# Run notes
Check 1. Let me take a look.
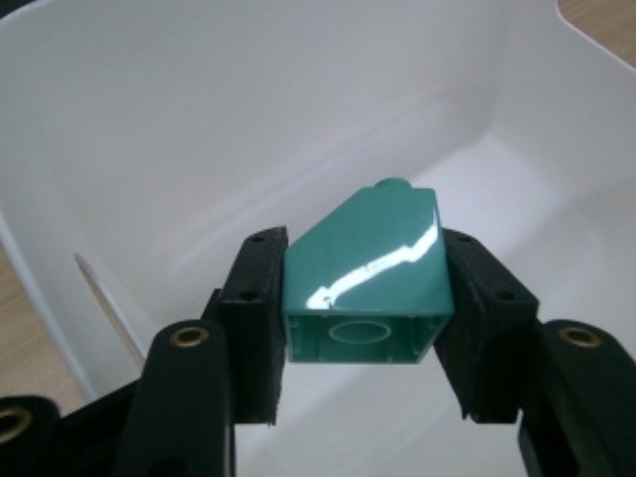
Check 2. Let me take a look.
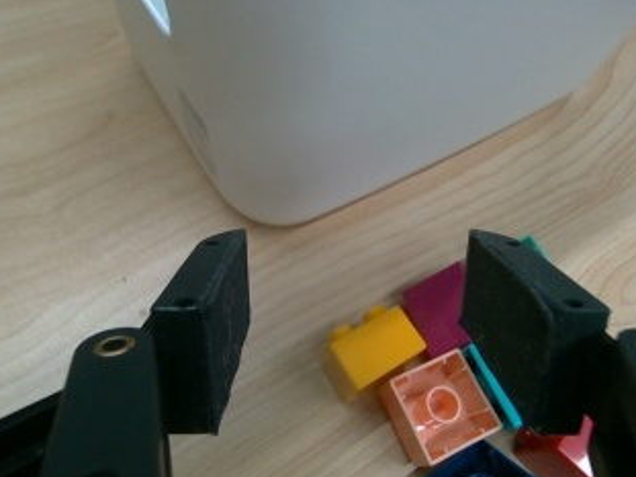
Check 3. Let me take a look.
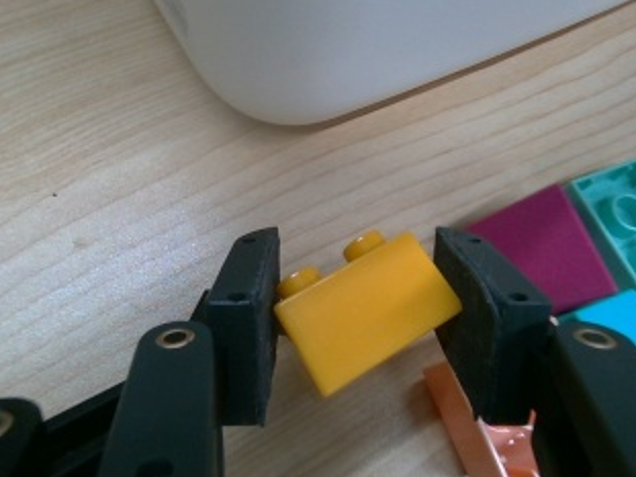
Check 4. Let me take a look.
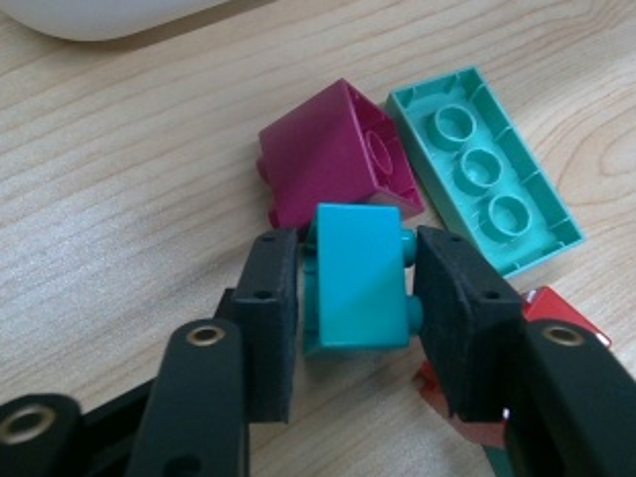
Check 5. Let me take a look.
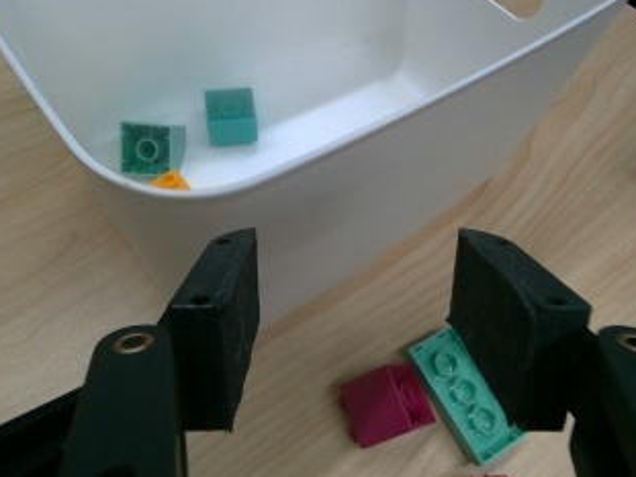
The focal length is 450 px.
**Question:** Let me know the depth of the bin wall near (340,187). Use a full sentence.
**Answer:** Looking through the camera, the bin wall near (340,187) is about 14.6 cm away.

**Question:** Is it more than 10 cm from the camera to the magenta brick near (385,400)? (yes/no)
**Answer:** yes

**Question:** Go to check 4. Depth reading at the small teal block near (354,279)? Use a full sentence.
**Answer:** The depth of the small teal block near (354,279) is 8.7 cm.

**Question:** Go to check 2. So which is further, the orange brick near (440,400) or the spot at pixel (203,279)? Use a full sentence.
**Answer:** Comparing the orange brick near (440,400) with the spot at pixel (203,279), the object at greater depth is the orange brick near (440,400).

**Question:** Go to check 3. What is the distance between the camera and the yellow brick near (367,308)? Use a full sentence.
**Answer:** The image puts the yellow brick near (367,308) at a depth of 8.6 cm.

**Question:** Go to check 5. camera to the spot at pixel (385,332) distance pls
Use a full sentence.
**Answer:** The range from the camera to the spot at pixel (385,332) is 25.2 cm.

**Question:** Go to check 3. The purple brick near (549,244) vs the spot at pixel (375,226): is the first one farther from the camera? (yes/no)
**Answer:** no

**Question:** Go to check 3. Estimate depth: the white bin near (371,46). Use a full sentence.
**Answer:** In camera coordinates, the white bin near (371,46) has a depth of 11.8 cm.

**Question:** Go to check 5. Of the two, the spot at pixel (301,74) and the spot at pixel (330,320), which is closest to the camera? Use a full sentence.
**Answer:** Of the spot at pixel (301,74) and the spot at pixel (330,320), nearest the camera position is the spot at pixel (330,320).

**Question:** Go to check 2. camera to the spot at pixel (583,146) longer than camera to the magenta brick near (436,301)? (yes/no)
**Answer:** yes

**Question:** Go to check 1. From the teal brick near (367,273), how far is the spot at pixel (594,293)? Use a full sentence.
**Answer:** The straight-line distance between the teal brick near (367,273) and the spot at pixel (594,293) is 22.1 cm.

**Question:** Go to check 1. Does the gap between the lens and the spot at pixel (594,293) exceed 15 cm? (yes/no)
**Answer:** yes

